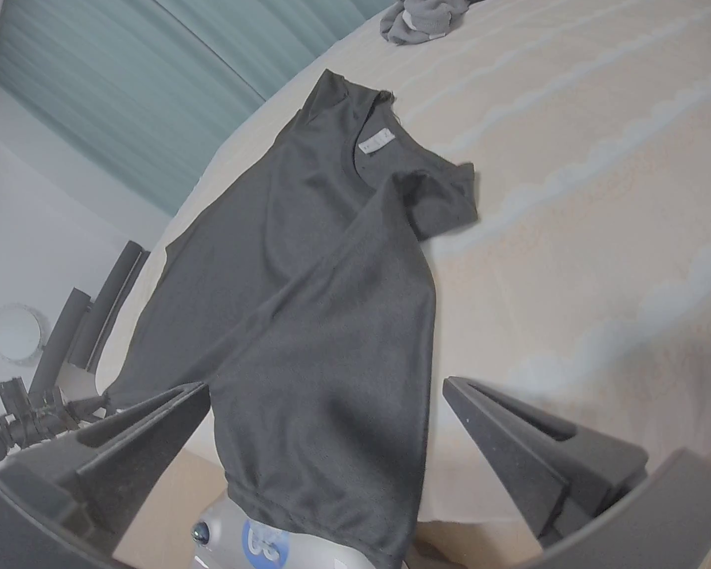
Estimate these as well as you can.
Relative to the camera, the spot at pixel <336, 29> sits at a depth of 98.8 centimeters.
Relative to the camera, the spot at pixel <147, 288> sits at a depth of 56.2 centimeters.
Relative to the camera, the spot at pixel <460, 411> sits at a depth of 8.7 centimeters.
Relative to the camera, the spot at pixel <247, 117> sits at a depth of 139.5 centimeters.
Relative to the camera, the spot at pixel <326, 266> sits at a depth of 17.9 centimeters.
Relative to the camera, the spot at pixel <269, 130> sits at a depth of 55.2 centimeters.
